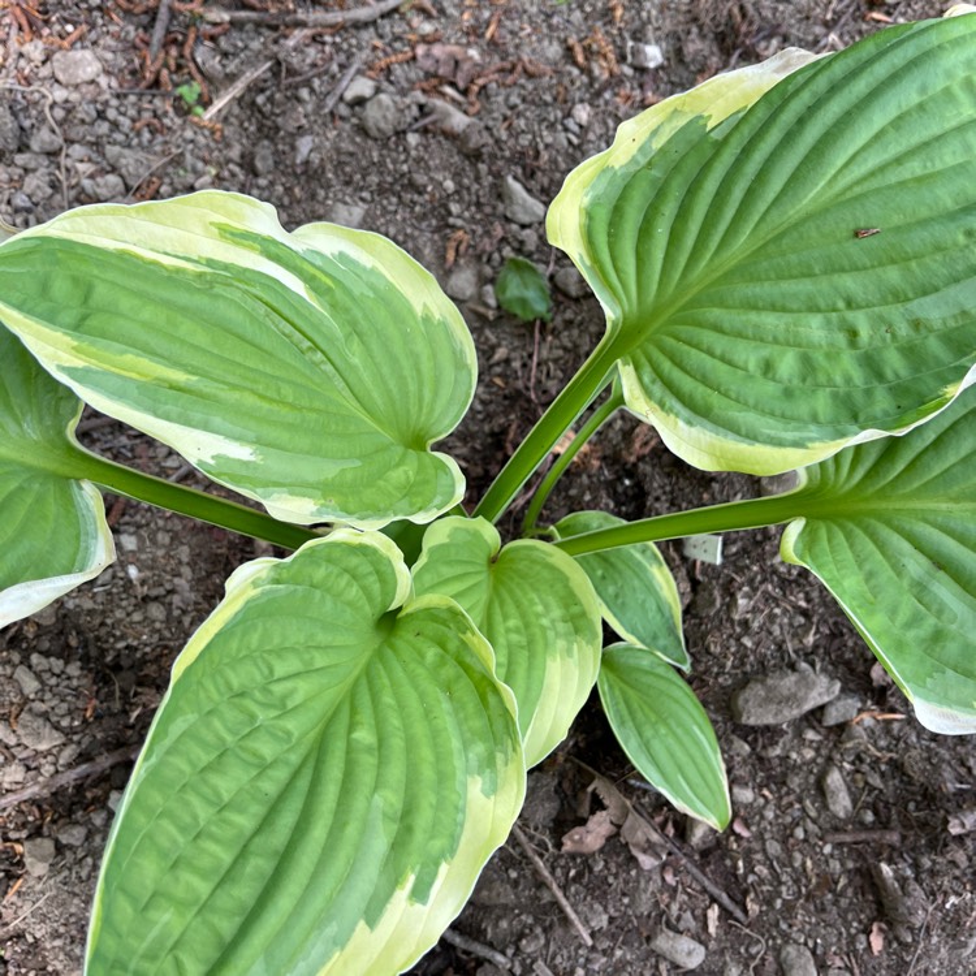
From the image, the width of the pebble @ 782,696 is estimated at 20 millimetres.
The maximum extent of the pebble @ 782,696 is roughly 44 millimetres.
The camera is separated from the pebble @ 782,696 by 467 millimetres.
